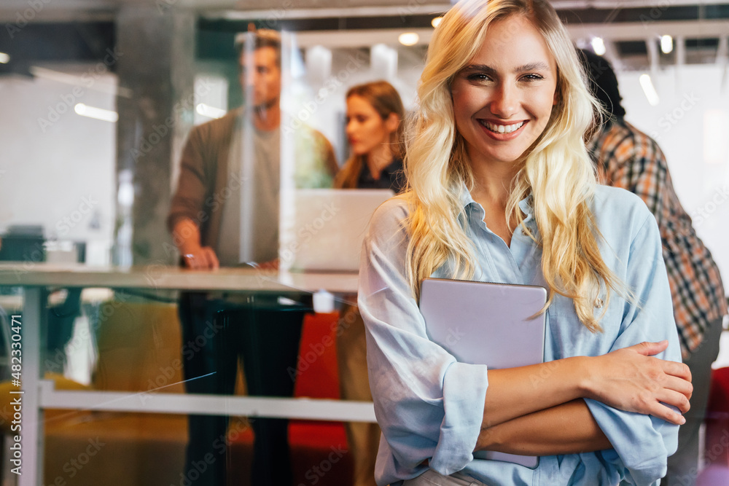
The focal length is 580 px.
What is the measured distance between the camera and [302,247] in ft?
8.49

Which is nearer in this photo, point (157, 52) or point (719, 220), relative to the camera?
point (719, 220)

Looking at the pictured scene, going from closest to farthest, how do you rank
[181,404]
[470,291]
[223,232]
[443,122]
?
1. [470,291]
2. [443,122]
3. [181,404]
4. [223,232]

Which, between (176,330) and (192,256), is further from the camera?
(192,256)

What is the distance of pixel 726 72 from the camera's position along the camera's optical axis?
4.26 m

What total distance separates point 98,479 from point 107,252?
411cm

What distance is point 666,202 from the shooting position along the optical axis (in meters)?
2.17

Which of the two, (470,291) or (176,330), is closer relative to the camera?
(470,291)

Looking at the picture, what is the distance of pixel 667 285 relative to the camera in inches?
38.5

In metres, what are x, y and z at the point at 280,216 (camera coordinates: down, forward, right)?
(-0.24, 5.16, -0.76)

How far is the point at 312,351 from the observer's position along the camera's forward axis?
83.6 inches

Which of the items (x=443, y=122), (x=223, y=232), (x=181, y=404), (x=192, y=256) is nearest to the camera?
(x=443, y=122)

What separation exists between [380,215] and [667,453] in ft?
2.01

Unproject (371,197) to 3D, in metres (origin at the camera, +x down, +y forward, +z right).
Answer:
(-0.18, 2.24, 0.03)

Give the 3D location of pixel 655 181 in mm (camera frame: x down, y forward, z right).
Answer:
(-225, 2111, 1067)

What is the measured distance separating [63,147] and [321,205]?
4.64 meters

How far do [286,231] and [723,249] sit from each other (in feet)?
11.3

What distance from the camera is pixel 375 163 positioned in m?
3.49

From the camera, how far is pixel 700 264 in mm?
2205

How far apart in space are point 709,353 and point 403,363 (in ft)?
6.06

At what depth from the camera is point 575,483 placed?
0.95 metres

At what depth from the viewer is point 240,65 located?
571 cm

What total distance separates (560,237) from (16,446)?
1.84m
